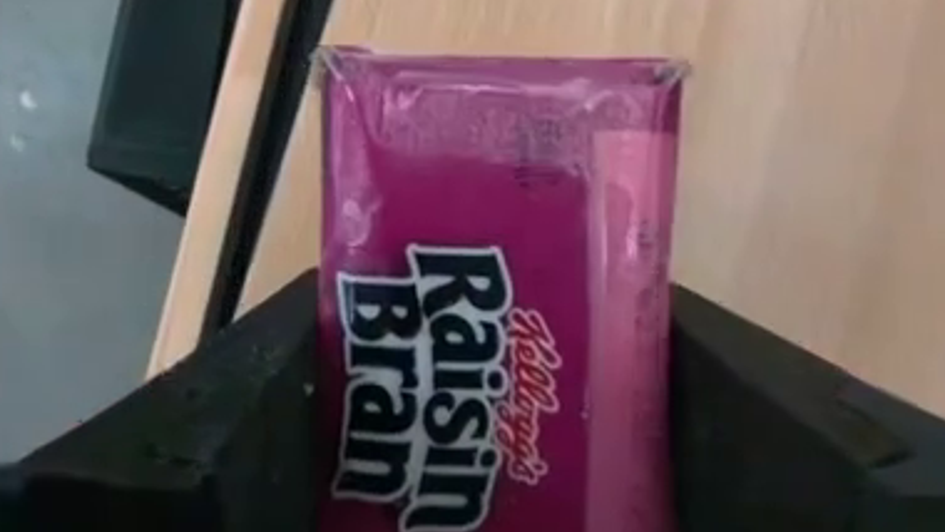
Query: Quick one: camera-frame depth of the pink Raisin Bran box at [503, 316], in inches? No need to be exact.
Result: 3
